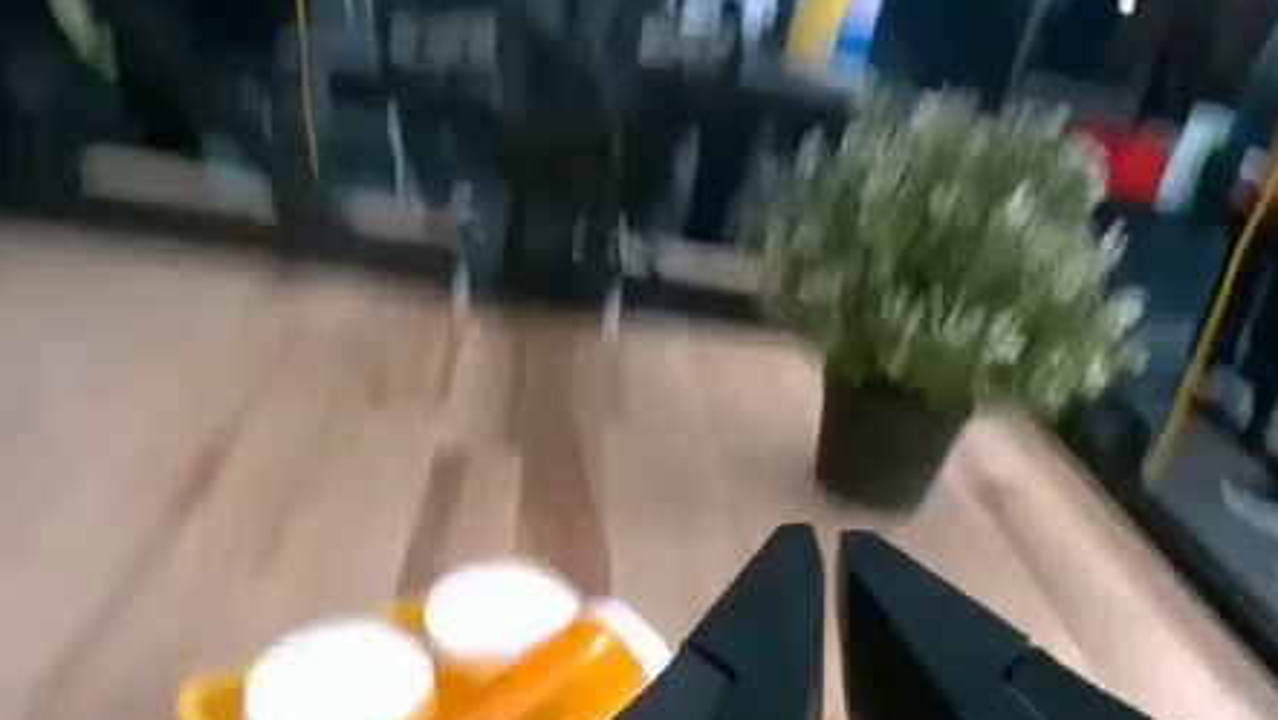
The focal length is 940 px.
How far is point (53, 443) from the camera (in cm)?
41.1
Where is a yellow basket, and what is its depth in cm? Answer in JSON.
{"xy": [209, 698], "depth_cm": 24.1}
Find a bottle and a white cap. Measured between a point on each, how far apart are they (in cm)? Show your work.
Bottle: pixel (545, 704), depth ≈ 23.1 cm
White cap: pixel (339, 683), depth ≈ 23.7 cm
Gap in the image plane ≈ 5.4 cm
Depth gap = 23.7 - 23.1 = 0.6 cm
Distance = √(gap in the image plane² + depth gap²) = √(5.4² + 0.6²) = 5.4 cm
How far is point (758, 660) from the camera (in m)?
0.07
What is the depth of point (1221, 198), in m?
2.65
